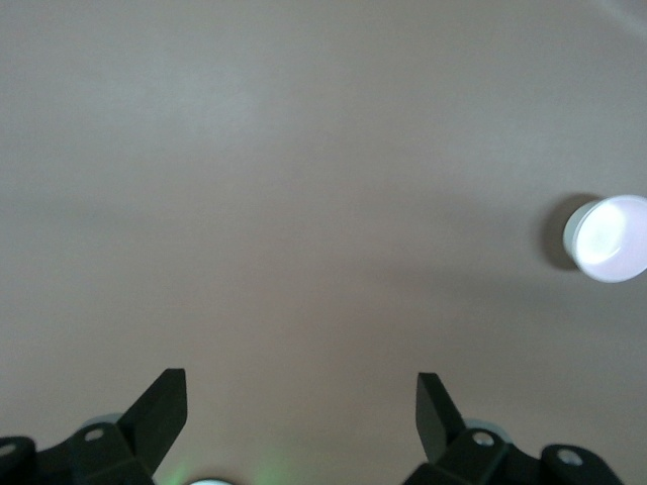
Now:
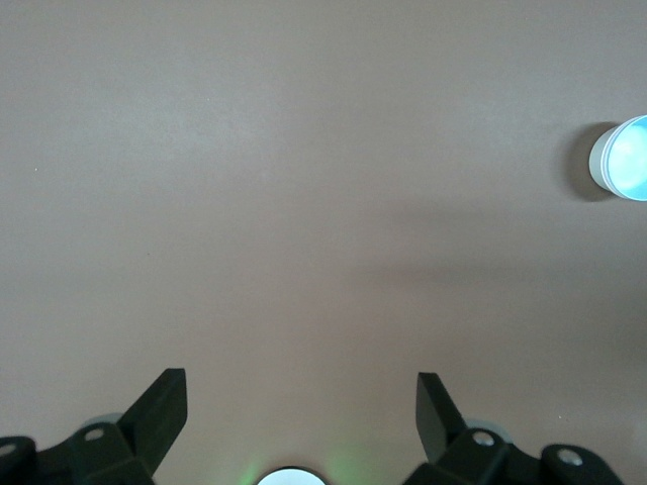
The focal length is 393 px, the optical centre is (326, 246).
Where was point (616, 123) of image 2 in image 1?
[598, 196]
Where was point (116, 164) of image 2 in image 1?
[83, 148]
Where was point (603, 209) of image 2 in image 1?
[569, 278]
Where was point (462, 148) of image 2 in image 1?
[439, 193]
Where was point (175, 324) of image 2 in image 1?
[121, 319]
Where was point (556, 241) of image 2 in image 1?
[517, 302]
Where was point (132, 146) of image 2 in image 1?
[102, 132]
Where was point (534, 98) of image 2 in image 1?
[521, 155]
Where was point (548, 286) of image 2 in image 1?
[501, 345]
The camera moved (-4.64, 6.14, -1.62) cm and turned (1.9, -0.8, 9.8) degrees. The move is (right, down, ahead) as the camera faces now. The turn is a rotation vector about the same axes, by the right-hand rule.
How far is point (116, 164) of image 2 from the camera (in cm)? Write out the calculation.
Match in image 1: (83, 148)
Lens distortion: small
Corrected for the turn = (83, 148) rotated by (-1.9, 0.8, -9.8) degrees = (80, 204)
Shift in y = 204 - 164 = 40 px
Pixels from centre = 204 - 246 = -42 px
Depth = (focal length · move down - pixels from centre · move ahead) / shift = (393 · 6.14 - (-42) · (-1.62)) / 40 = (2413.02 - 68.04) / 40 = 2344.98 / 40 = 58.6 cm
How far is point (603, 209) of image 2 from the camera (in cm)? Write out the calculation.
Match in image 1: (569, 278)
Lens distortion: small
Corrected for the turn = (569, 278) rotated by (-1.9, 0.8, -9.8) degrees = (580, 249)
Shift in y = 249 - 209 = 40 px
Pixels from centre = 249 - 246 = 3 px
Depth = (focal length · move down - pixels from centre · move ahead) / shift = (393 · 6.14 - 3 · (-1.62)) / 40 = (2413.02 - (-4.86)) / 40 = 2417.88 / 40 = 60.4 cm
